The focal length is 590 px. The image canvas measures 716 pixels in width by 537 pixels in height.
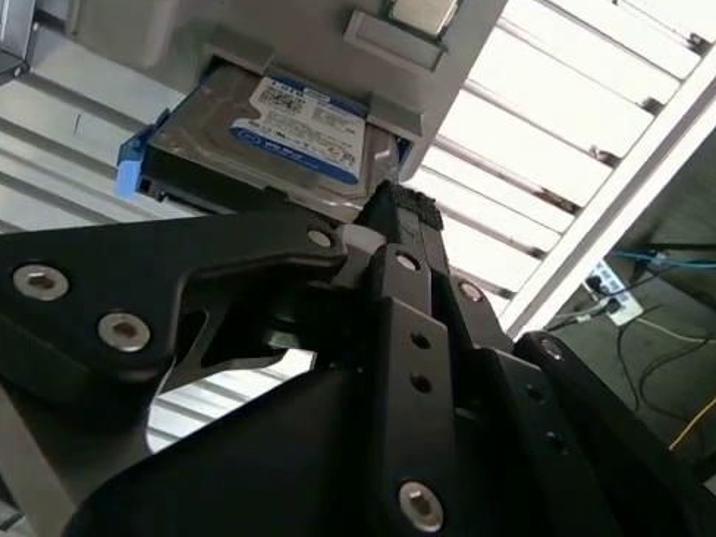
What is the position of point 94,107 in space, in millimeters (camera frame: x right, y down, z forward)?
(-167, -102, 366)

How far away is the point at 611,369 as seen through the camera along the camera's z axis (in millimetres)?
1546

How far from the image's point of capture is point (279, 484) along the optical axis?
6.7 cm

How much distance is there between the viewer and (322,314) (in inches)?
4.36

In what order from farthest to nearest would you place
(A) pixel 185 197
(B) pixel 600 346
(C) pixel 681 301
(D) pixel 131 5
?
(B) pixel 600 346
(C) pixel 681 301
(A) pixel 185 197
(D) pixel 131 5

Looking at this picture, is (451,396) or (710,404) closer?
(451,396)

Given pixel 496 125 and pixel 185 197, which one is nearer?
pixel 185 197

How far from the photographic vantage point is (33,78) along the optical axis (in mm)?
357

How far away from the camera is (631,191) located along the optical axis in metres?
0.381

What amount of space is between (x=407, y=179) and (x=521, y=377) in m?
0.290

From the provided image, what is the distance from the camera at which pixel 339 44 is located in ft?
1.077

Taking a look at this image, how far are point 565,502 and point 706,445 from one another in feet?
6.404

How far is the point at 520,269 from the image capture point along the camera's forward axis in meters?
0.417

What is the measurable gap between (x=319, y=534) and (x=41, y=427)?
0.034 meters

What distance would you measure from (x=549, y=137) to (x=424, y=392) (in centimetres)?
31.7

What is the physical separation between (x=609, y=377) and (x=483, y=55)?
4.693 ft

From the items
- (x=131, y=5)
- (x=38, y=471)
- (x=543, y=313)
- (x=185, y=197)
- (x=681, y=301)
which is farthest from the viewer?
(x=681, y=301)

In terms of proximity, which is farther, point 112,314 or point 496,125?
point 496,125

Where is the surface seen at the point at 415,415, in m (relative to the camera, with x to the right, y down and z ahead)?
(0.008, 0.019, 0.077)

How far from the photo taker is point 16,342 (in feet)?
0.219

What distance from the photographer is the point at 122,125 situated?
1.222 ft

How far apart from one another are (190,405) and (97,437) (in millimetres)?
468

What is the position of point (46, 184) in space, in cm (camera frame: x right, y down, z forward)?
(-21.5, -5.8, 39.8)
